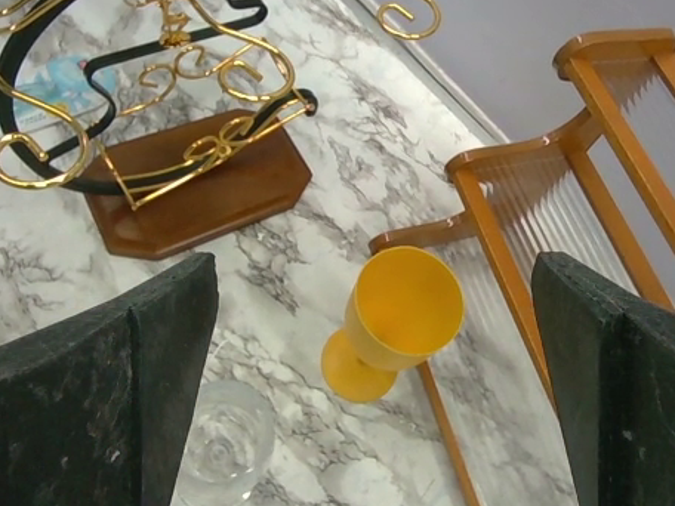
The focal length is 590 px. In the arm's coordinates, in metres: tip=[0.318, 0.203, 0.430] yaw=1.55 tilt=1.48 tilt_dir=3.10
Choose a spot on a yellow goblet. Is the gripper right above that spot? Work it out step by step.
Yellow goblet: at (404, 307)
Spot straight below the gripper: (276, 449)
Gap right in the image ~ 0.096 m
Gap up in the image ~ 0.121 m
Image right, in the arm's axes = (cos(yaw), sin(yaw)) = (cos(1.55), sin(1.55)) = (0.021, 1.000)
Image up, in the arm's axes = (-sin(yaw), cos(yaw)) = (-1.000, 0.021)
Move = gap right * image right + gap up * image up = 0.096 * (0.021, 1.000) + 0.121 * (-1.000, 0.021) = (-0.119, 0.099) m
New position = tip + move = (0.318, 0.203) + (-0.119, 0.099) = (0.199, 0.302) m
Distance to move = sqrt((-0.119)**2 + 0.099**2) = 0.155 m
Lined up (within 0.02 m)? 0.155 >= 0.02, so no
